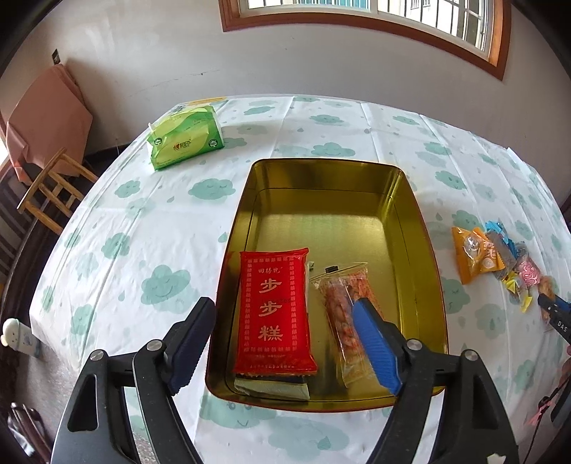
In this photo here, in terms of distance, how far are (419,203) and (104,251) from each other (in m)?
0.453

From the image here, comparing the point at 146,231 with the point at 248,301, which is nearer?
the point at 248,301

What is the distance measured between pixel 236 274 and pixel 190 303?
6.7 cm

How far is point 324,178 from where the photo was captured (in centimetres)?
25.4

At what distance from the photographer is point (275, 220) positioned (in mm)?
249

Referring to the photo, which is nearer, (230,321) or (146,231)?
(230,321)

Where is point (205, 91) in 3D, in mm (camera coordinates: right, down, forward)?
(-483, -919, 1047)

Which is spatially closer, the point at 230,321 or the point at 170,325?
the point at 230,321

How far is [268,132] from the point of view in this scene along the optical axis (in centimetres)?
36.5

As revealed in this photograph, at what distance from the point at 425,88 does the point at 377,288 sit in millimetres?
1202

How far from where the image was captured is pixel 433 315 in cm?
14.5

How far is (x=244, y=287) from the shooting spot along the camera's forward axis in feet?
0.576

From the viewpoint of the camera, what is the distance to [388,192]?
25.1 centimetres

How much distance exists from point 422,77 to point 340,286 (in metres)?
1.218

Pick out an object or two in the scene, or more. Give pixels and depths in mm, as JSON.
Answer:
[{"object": "gold rectangular metal tin", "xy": [410, 200], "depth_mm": 199}]

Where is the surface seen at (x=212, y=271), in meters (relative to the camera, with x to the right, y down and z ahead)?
(-0.075, 0.030, 0.220)

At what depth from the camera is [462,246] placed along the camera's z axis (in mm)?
196

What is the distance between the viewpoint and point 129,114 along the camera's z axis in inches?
47.04
